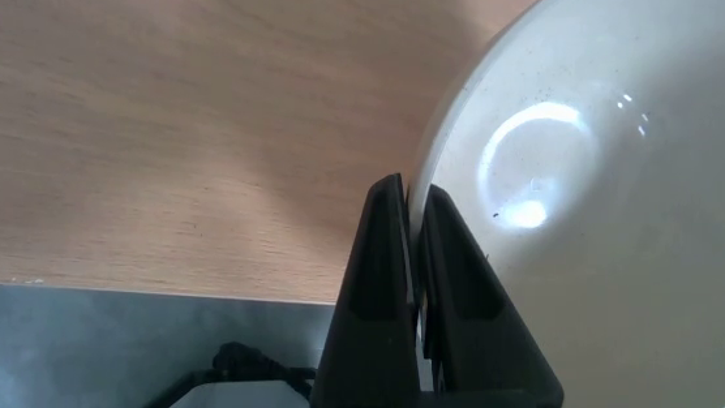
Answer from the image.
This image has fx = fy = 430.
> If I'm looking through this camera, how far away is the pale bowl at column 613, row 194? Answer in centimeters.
About 16.8 cm.
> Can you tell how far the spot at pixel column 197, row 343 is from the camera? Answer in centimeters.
Around 86.3 cm.
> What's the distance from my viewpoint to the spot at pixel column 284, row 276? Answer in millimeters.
Around 160 mm.
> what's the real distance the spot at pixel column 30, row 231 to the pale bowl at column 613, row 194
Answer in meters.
About 0.204 m apart.
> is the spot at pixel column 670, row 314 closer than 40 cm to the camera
Yep
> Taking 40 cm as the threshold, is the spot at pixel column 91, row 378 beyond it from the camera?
Yep
